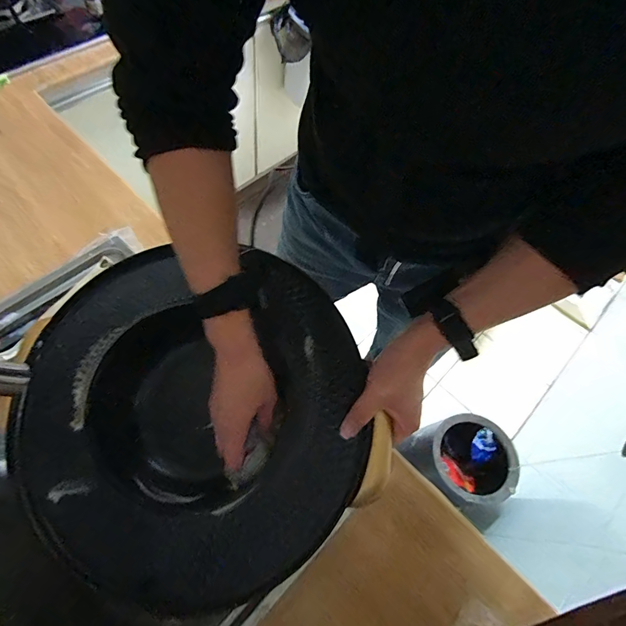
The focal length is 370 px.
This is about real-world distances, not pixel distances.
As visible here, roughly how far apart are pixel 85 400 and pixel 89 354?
0.185ft

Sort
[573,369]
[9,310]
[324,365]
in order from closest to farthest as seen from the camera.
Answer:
[324,365]
[9,310]
[573,369]

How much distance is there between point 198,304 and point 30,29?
0.927 meters

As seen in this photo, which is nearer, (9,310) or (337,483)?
(337,483)

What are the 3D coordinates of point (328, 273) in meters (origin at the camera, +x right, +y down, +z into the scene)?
(0.025, -0.069, 0.665)

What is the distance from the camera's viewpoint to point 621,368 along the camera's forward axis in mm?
1240

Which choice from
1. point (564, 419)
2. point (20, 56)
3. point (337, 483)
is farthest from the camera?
point (564, 419)

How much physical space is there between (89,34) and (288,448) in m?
1.040

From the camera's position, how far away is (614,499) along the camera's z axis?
2.374ft

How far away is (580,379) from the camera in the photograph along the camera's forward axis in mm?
1316

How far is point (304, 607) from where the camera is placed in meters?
0.451

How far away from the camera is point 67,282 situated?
577 millimetres

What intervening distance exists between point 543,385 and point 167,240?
139.3cm

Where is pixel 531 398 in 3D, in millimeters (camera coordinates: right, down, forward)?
(789, 314, 1384)

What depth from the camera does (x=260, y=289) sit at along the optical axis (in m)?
0.468

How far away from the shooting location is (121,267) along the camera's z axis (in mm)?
482

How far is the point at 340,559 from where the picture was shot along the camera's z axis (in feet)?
1.592

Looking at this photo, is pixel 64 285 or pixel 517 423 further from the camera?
pixel 517 423

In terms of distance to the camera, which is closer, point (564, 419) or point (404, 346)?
point (404, 346)

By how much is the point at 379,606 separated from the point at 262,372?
330 millimetres

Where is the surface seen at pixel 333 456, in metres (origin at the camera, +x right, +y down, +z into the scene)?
(0.022, 0.160, 0.407)

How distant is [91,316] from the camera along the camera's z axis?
18.07 inches

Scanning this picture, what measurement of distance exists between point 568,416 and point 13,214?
157.4 cm
